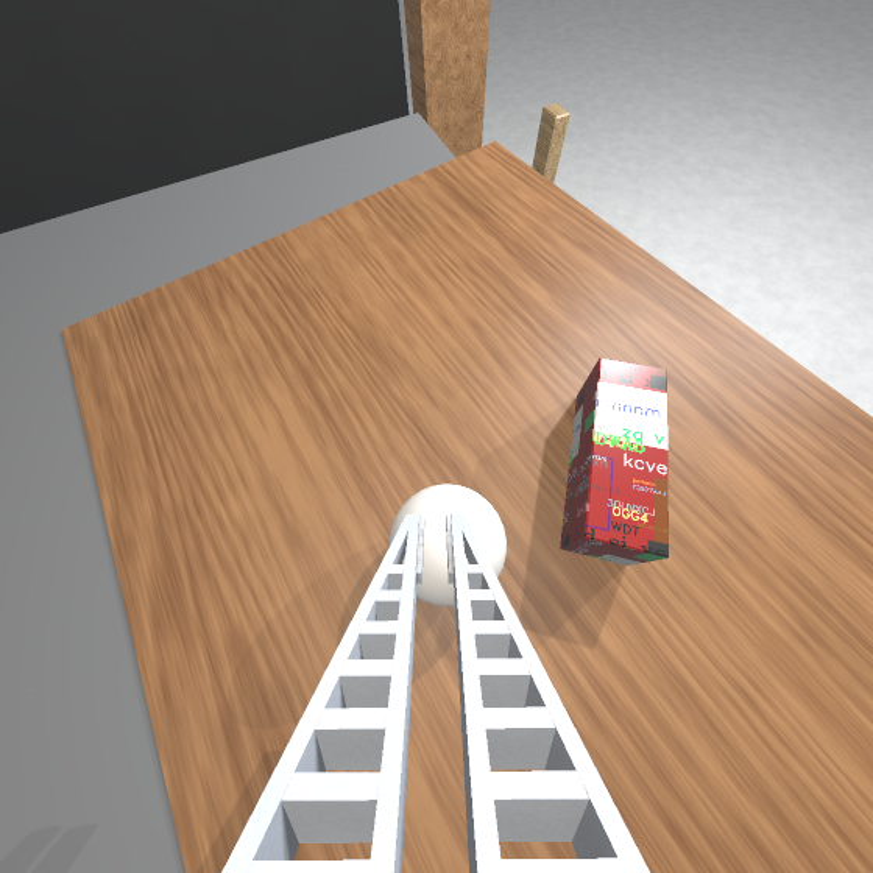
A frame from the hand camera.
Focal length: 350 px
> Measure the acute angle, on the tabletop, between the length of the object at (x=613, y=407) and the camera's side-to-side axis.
76°.
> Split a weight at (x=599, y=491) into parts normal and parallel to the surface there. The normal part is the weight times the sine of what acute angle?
89°.
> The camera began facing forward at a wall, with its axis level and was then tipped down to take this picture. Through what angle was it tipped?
65°.
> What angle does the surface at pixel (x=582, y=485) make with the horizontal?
89°.
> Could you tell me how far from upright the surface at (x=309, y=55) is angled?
0°.
